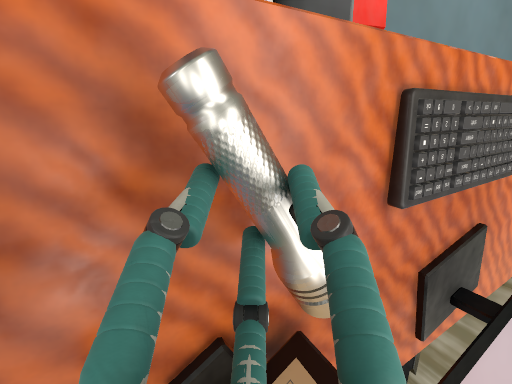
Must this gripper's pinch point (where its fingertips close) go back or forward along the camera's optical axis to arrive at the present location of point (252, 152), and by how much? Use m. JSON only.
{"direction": "back", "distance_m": 0.018}

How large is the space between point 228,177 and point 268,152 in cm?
2.3

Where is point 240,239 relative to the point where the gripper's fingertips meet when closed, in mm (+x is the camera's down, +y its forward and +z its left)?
(32, 81, 12)

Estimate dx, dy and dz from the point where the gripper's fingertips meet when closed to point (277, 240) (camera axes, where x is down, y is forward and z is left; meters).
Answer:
(0.017, 0.005, -0.013)

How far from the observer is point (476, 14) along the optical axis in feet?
5.069

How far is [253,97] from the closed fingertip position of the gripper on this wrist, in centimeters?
9.9

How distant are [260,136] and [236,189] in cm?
2.8

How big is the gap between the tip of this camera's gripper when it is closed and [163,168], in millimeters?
76

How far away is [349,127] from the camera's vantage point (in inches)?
9.62

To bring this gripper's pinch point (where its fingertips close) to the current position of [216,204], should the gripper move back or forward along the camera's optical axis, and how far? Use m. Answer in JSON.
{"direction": "forward", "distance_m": 0.063}

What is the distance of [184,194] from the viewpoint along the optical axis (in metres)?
0.103

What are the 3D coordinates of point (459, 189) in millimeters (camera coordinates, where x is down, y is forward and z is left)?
(-4, 354, -291)

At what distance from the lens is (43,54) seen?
0.412ft

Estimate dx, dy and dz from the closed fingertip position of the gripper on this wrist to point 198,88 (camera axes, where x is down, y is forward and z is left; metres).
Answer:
(-0.049, -0.033, 0.021)

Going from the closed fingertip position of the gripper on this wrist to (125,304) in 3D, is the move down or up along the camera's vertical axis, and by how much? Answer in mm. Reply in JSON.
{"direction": "down", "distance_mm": 19}

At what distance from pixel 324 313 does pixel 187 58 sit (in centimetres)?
15.6

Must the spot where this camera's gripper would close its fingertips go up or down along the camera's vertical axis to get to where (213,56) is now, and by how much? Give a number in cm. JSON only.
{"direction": "up", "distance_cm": 6.3}

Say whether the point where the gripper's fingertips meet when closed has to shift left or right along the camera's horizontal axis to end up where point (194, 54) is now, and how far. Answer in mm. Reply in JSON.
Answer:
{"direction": "left", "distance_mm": 22}

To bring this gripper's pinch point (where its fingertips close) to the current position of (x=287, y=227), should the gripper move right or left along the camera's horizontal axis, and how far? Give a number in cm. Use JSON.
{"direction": "right", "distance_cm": 1.8}

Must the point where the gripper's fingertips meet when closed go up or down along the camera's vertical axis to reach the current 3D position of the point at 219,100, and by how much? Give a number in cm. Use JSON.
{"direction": "up", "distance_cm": 4.6}
